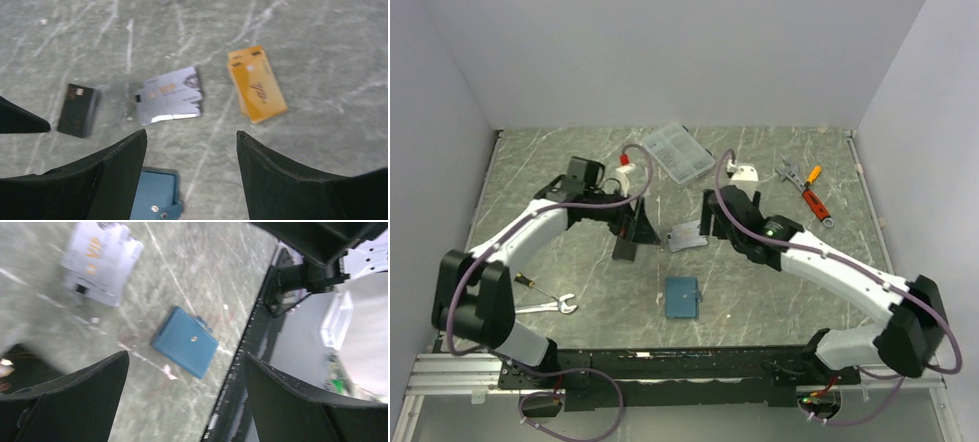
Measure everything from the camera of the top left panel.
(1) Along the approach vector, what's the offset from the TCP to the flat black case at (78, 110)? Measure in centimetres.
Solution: 13.4 cm forward.
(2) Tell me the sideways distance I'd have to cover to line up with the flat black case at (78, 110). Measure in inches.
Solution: My estimate is 7.9 in left.
